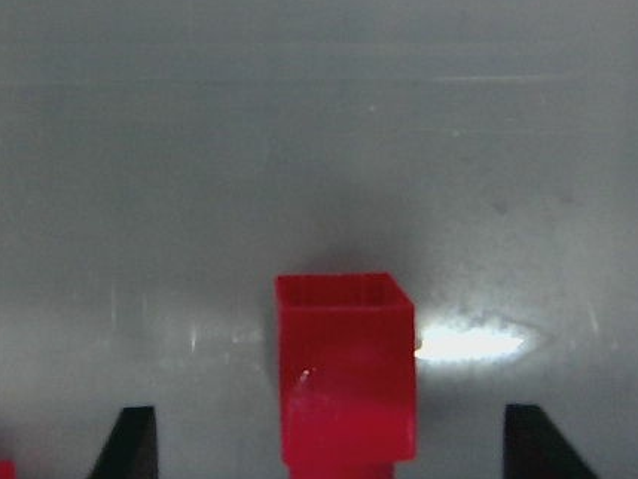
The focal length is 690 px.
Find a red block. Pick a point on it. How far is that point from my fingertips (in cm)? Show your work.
Where the fingertips would meet: pixel (335, 424), depth ≈ 16.0 cm
Red block: pixel (345, 326), depth ≈ 15.3 cm
Forward = object depth - fingertip depth = 15.3 - 16.0 = -0.7 cm
Right of the fingertips ≈ 0.2 cm
Down from the fingertips ≈ -2.4 cm
Distance = √(forward² + right² + down²) = √((-0.7)² + 0.2² + (-2.4)²) = 2.5 cm
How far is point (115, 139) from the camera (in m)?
0.183
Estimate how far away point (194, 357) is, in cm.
19.1
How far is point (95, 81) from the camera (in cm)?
18.1
